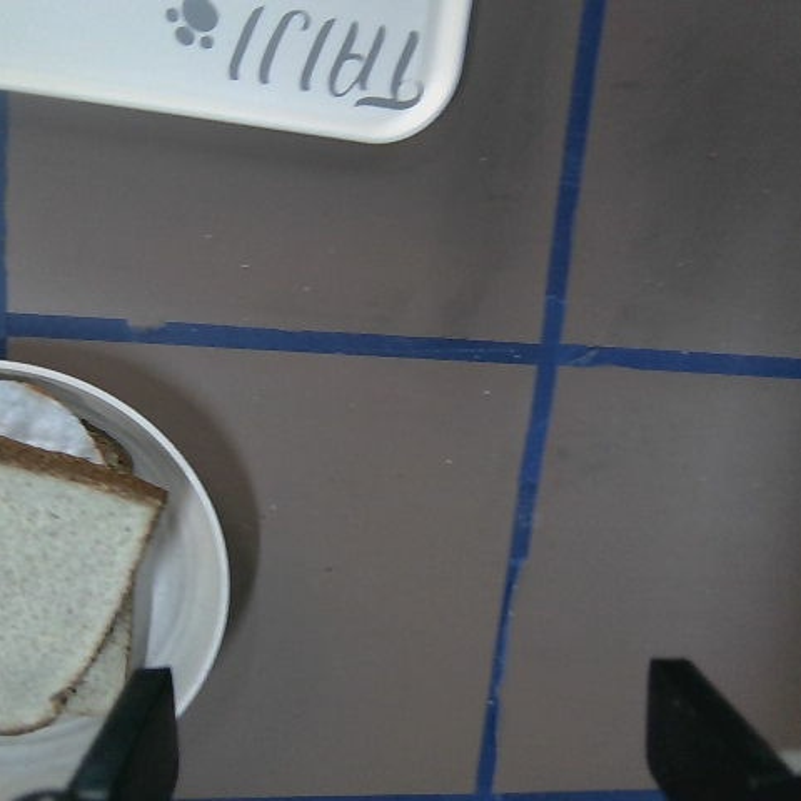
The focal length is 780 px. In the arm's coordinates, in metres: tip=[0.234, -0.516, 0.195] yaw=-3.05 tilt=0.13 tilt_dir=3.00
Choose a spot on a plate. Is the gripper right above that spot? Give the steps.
Plate: pixel (184, 584)
Going straight down, the gripper lands at: (322, 467)
Error right in the picture ≈ -0.065 m
Error up in the picture ≈ -0.051 m
Picture right, in the arm's axes = (cos(yaw), sin(yaw)) = (cos(-3.05), sin(-3.05)) = (-0.996, -0.091)
Picture up, in the arm's axes = (-sin(yaw), cos(yaw)) = (0.091, -0.996)
Move = error right × picture right + error up × picture up = -0.065 × (-0.996, -0.091) + (-0.051) × (0.091, -0.996) = (0.060, 0.057) m
Goal = tip + move = (0.234, -0.516) + (0.060, 0.057) = (0.294, -0.459) m
Distance to move = √(0.060² + 0.057²) = 0.083 m
Lined up (within 0.02 m)? 0.083 ≥ 0.02, so no
